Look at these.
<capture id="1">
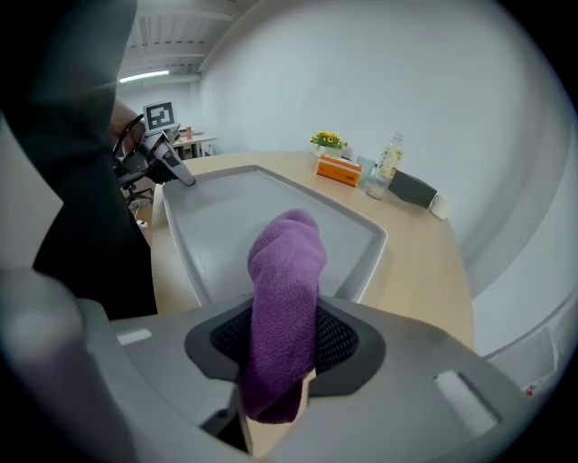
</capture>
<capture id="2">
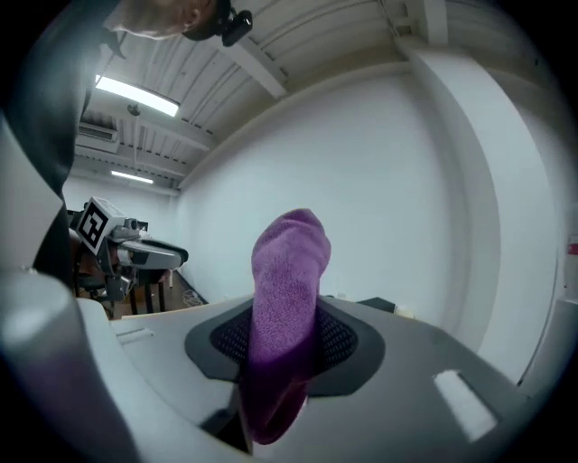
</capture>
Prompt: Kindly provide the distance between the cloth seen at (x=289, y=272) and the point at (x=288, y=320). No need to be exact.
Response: 28 mm

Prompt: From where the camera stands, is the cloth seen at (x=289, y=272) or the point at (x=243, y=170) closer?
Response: the cloth seen at (x=289, y=272)

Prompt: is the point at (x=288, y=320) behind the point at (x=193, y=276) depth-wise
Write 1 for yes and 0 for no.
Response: 0

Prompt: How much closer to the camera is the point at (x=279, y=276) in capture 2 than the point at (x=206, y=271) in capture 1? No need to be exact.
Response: 56 mm

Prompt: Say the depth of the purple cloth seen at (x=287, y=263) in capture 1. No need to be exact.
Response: 87 mm

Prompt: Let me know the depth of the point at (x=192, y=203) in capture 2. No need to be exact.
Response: 2470 mm

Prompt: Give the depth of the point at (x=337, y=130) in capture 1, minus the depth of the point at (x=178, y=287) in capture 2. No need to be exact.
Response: -1512 mm

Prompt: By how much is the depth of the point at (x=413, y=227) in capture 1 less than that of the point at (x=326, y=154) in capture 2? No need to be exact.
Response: 646 mm

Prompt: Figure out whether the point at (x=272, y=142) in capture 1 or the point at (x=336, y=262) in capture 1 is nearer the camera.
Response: the point at (x=336, y=262) in capture 1

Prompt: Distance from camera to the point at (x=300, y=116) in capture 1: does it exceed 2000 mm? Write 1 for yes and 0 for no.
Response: 0

